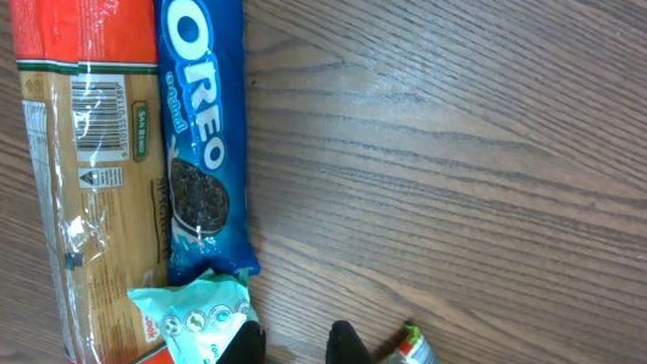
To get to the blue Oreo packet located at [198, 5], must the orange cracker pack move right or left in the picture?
Right

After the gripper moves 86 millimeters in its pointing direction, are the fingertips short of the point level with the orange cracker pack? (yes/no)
Yes

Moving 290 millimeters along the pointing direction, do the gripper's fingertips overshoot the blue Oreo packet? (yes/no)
Yes

